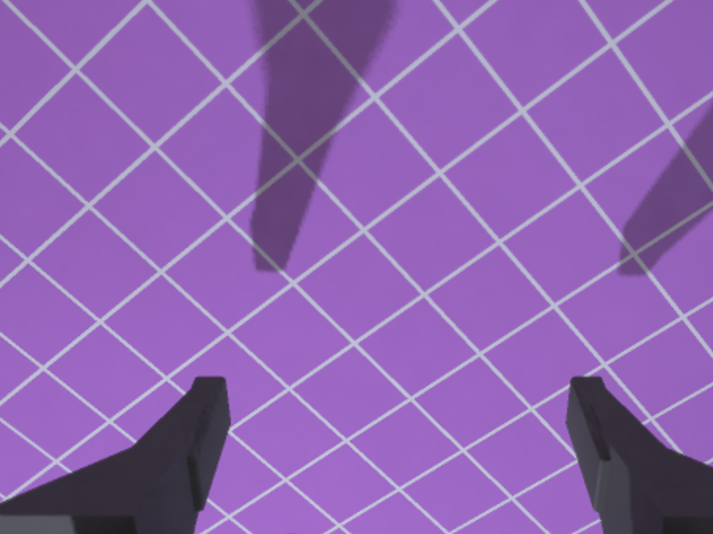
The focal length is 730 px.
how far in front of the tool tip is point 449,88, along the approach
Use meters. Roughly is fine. 0.02 meters
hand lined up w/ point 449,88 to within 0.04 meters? no
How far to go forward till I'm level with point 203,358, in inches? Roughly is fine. 1 inch
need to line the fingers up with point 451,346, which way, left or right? right
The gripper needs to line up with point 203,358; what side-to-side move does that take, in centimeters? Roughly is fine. left: 5 centimeters
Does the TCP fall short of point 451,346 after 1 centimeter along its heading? yes
